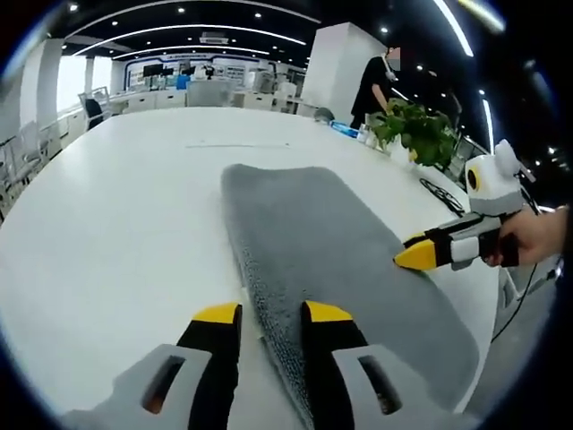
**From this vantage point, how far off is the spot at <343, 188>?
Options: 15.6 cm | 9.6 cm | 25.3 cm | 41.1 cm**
25.3 cm

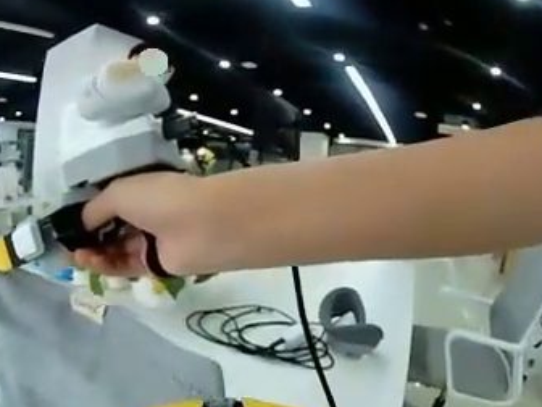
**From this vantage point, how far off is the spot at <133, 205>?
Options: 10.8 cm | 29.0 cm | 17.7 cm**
17.7 cm

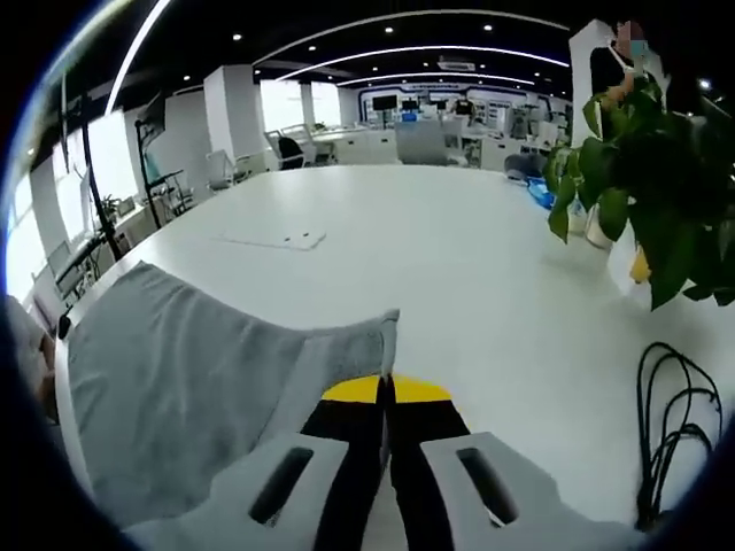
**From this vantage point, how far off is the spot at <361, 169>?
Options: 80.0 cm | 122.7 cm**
80.0 cm

